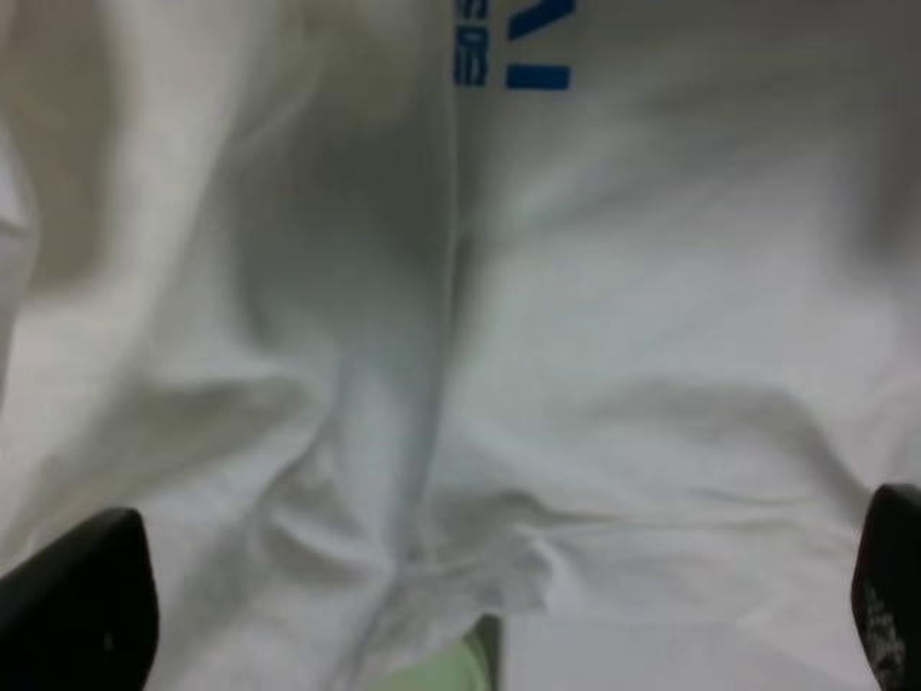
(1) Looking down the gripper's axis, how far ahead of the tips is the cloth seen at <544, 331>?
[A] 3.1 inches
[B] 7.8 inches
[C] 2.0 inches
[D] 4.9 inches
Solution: A
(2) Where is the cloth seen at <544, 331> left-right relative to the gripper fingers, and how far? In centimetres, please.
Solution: 1.4 centimetres right.
